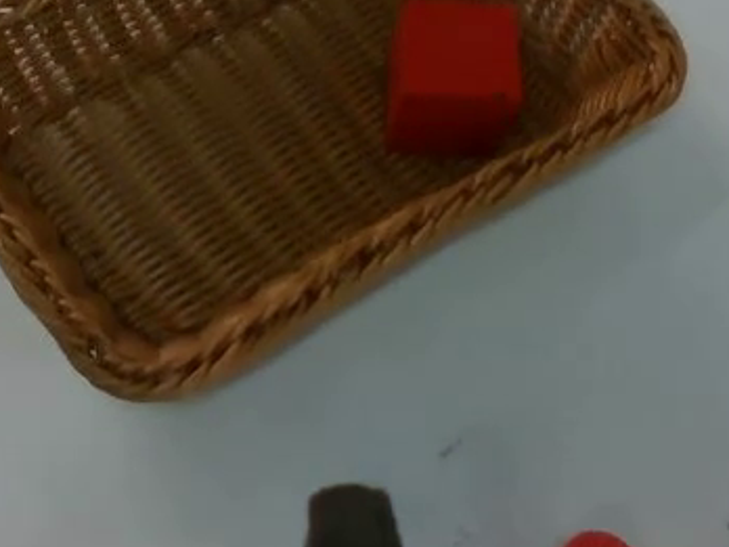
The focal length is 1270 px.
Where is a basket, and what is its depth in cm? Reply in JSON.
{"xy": [153, 120], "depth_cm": 57.3}
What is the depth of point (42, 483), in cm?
50.5
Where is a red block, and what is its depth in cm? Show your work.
Location: (455, 82)
Edge pixels: (450, 154), (459, 1)
Size in pixels = √((459 - 450)² + (154 - 1)²) = 153 px
Physical size ≈ 6.6 cm
Depth = focal length · physical size / size in pixels = 1270 · 6.6 / 153 = 54.8 cm
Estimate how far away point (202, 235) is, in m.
0.547
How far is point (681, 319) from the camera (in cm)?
55.1
